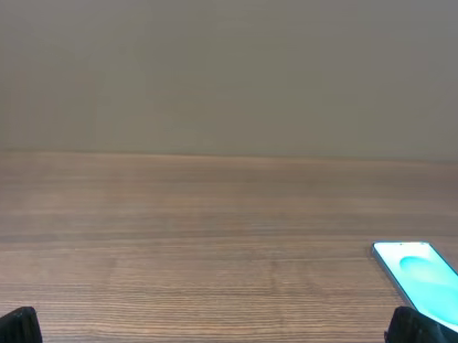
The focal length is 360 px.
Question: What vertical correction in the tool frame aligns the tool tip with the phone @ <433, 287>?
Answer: down: 16.2cm

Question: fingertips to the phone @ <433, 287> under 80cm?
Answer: yes

